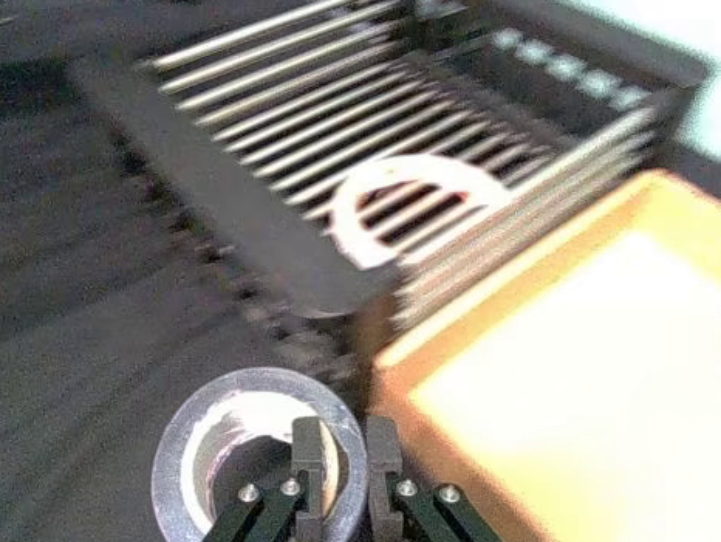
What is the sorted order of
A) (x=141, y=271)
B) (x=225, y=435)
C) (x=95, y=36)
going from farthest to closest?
1. (x=95, y=36)
2. (x=141, y=271)
3. (x=225, y=435)

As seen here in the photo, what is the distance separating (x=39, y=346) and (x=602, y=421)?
26.3cm

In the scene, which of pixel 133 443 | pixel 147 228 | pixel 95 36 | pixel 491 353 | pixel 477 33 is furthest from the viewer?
pixel 95 36

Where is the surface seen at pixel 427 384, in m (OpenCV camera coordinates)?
(0.030, 0.052, 0.282)

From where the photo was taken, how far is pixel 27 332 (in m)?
0.29

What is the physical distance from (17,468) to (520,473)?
0.21 metres

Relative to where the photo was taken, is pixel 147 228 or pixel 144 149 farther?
pixel 147 228

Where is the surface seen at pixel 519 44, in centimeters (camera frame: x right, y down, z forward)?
(10.1, -14.5, 38.9)

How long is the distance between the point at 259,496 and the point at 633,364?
0.21 meters

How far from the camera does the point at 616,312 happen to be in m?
0.32

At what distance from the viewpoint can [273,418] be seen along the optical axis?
0.19 m

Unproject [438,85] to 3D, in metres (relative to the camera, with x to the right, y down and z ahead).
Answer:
(0.055, -0.132, 0.434)

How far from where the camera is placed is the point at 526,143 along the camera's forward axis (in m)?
0.39

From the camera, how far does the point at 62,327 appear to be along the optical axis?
0.969 ft

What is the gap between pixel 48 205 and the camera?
0.35 metres

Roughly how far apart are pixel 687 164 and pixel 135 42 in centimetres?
42.9

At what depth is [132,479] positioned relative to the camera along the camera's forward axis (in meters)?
0.25

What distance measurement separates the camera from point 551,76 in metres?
0.39

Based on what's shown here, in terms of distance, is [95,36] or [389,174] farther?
[95,36]

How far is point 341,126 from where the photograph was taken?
1.338ft

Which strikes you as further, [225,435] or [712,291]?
[712,291]

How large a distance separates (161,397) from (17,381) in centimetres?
6.9

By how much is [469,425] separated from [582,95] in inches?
8.71
